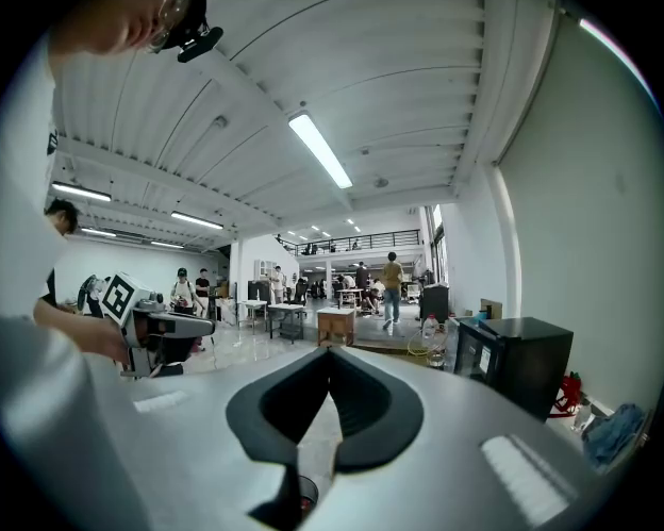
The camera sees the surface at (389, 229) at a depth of 19.0 ft.
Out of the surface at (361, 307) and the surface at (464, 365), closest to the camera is the surface at (464, 365).
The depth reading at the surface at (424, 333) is 7.6 ft.
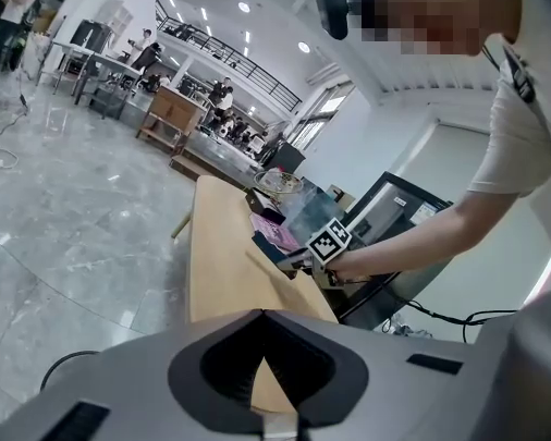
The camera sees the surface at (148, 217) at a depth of 2.9 ft.
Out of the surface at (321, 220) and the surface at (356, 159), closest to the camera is the surface at (321, 220).
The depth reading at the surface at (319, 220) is 5.9 ft.
